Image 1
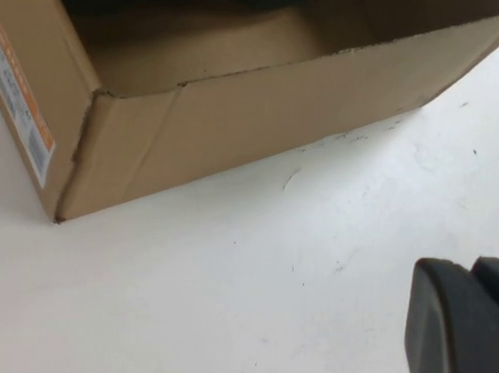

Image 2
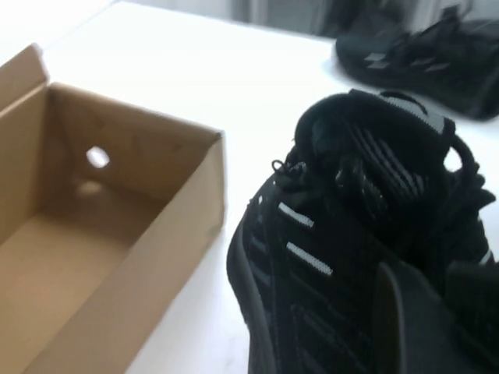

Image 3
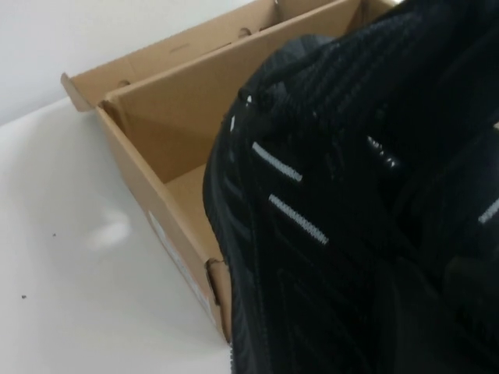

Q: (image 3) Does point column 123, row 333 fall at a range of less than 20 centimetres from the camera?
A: No
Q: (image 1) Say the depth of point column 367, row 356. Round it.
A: Approx. 37 centimetres
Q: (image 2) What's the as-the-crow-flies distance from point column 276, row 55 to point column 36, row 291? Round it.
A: Approx. 49 centimetres
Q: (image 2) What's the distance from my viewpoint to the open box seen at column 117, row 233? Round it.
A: Approx. 51 centimetres
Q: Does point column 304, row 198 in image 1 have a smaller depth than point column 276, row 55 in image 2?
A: Yes
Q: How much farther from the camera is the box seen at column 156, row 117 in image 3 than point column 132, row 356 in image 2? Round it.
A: 7 centimetres
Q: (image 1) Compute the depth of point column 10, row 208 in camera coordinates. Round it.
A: Approx. 33 centimetres
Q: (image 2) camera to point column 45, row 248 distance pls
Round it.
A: Approx. 50 centimetres
